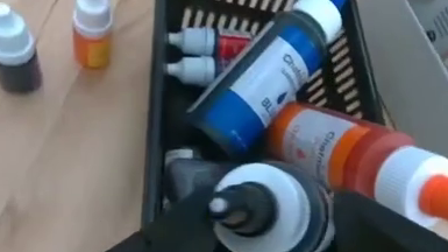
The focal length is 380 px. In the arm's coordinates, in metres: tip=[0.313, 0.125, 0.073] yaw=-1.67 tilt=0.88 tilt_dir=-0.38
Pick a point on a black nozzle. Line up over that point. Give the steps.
Black nozzle: pixel (268, 214)
Going straight down, the gripper lands at: (283, 200)
Error right in the picture: about -0.007 m
Error up in the picture: about -0.007 m
Picture right, in the arm's axes = (cos(yaw), sin(yaw)) = (cos(-1.67), sin(-1.67)) = (-0.099, -0.995)
Picture up, in the arm's axes = (-sin(yaw), cos(yaw)) = (0.995, -0.099)
Move = error right * picture right + error up * picture up = -0.007 * (-0.099, -0.995) + (-0.007) * (0.995, -0.099) = (-0.006, 0.008) m
Target = tip + move = (0.313, 0.125) + (-0.006, 0.008) = (0.307, 0.133) m
Distance to move = sqrt((-0.006)^2 + 0.008^2) = 0.010 m
Lined up already (within 0.02 m)? 0.010 < 0.02, so yes
